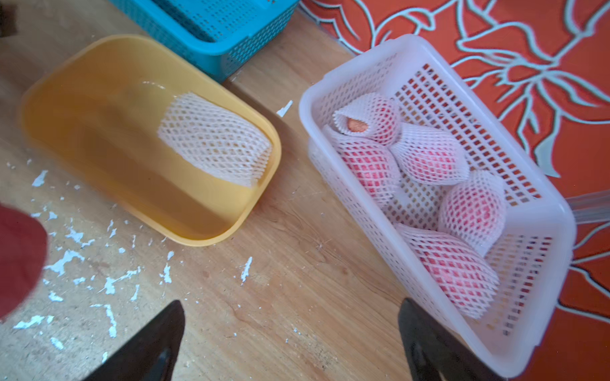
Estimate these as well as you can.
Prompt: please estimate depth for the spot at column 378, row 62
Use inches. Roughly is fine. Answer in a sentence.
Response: The z-distance from the camera to the spot at column 378, row 62 is 13in.

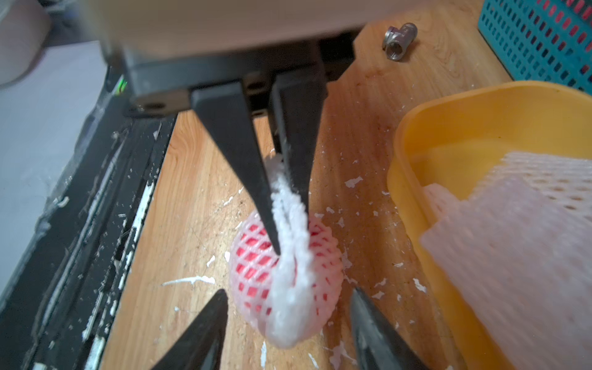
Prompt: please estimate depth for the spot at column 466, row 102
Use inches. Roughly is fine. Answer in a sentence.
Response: The z-distance from the camera to the spot at column 466, row 102 is 7in.

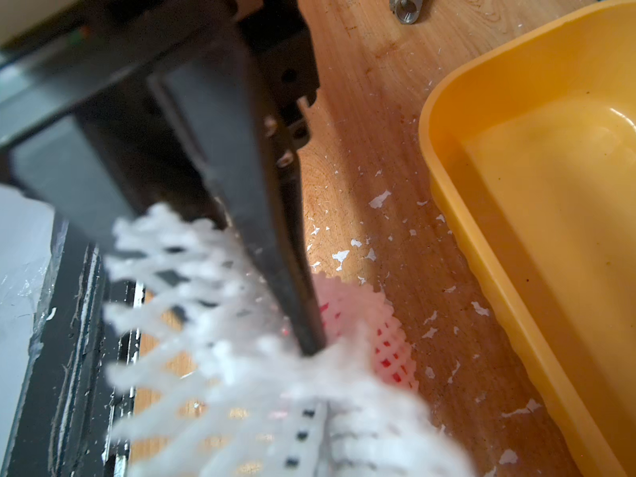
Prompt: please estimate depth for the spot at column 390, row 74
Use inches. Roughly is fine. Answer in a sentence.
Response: The z-distance from the camera to the spot at column 390, row 74 is 10in.

